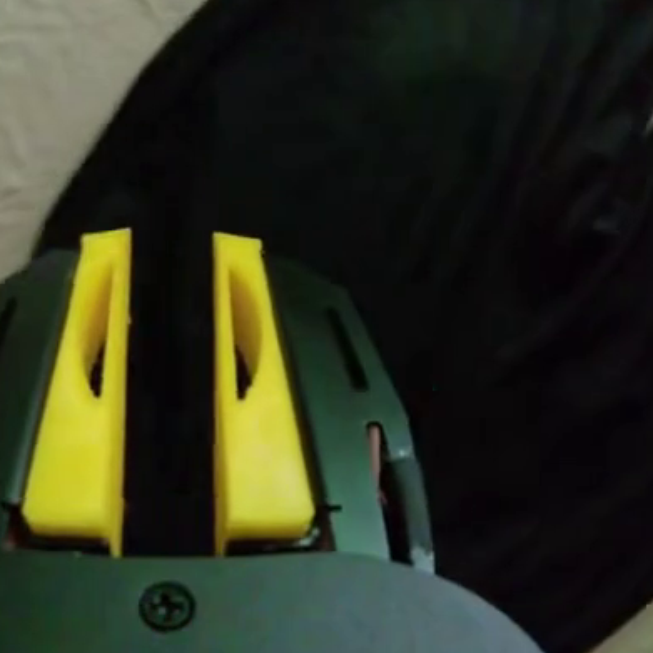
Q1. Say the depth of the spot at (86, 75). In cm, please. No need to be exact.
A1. As far as I can tell, the spot at (86, 75) is 24 cm from the camera.

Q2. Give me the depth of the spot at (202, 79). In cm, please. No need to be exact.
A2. The spot at (202, 79) is at a depth of 24 cm.

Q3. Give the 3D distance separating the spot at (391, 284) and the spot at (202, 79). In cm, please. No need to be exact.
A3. Straight-line distance, the spot at (391, 284) to the spot at (202, 79): 16 cm.

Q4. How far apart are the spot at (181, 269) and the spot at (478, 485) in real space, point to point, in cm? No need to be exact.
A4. The actual distance between the spot at (181, 269) and the spot at (478, 485) is close to 21 cm.

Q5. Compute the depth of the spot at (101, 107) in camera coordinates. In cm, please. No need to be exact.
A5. The range from the camera to the spot at (101, 107) is 24 cm.

